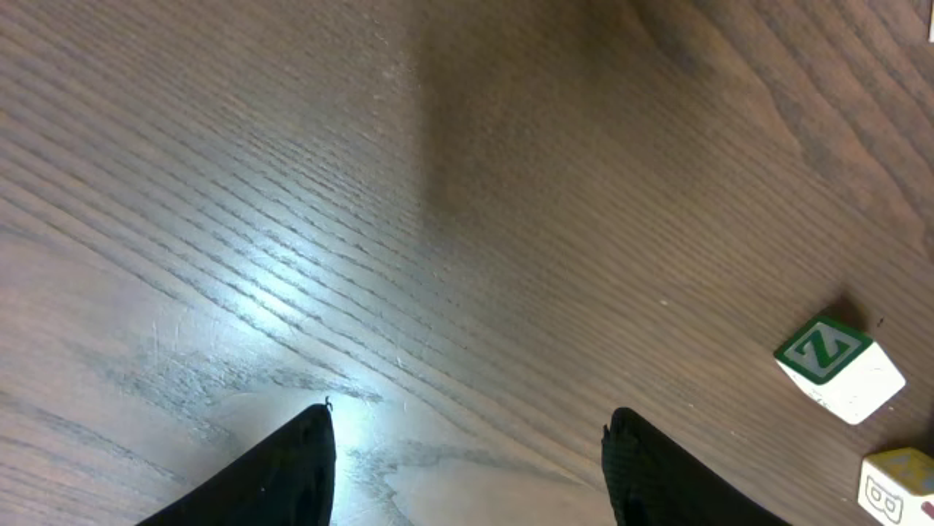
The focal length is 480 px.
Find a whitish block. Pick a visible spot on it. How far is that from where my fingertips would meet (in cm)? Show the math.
Where the fingertips would meet: pixel (465, 431), depth ≈ 9.5 cm
Whitish block: pixel (832, 358), depth ≈ 20.6 cm
Forward = object depth - fingertip depth = 20.6 - 9.5 = 11.1 cm
Right of the fingertips ≈ 16.0 cm
Down from the fingertips ≈ 0.8 cm
Distance = sqrt(forward^2 + right^2 + down^2) = sqrt(11.1^2 + 16.0^2 + 0.8^2) = 19.5 cm
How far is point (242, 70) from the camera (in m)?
0.166
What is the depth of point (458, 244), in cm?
19.3
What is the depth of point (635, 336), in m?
0.215
